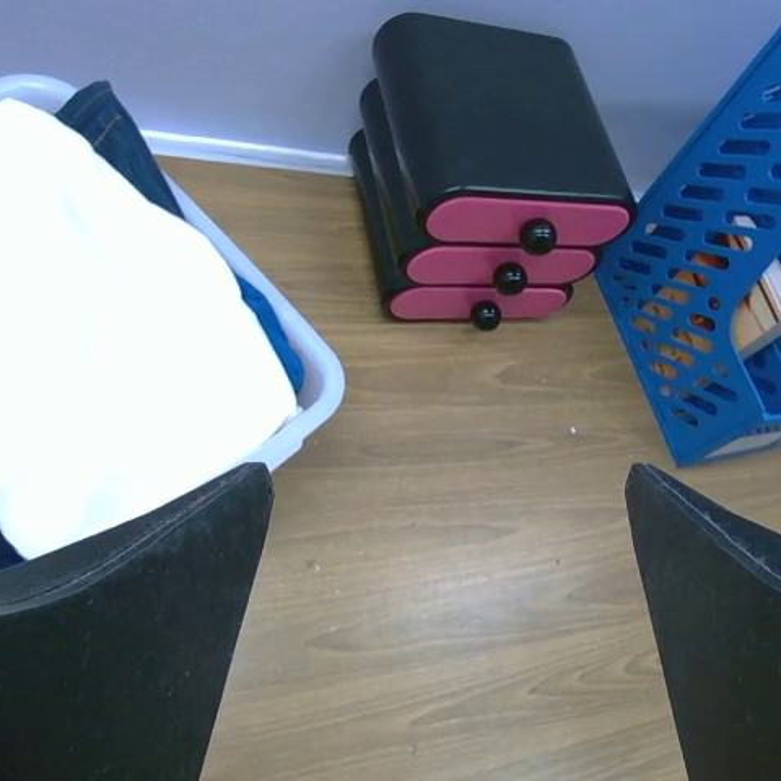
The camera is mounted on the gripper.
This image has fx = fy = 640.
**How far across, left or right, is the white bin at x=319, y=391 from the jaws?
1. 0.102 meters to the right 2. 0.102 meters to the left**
2

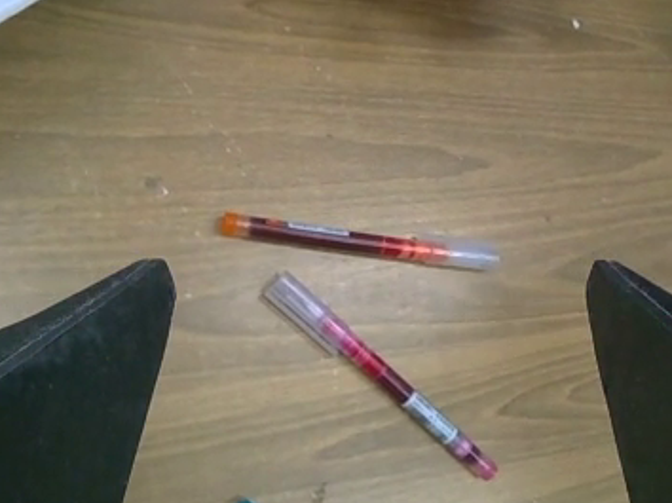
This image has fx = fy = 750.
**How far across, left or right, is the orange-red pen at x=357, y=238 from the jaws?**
0.018 meters to the left

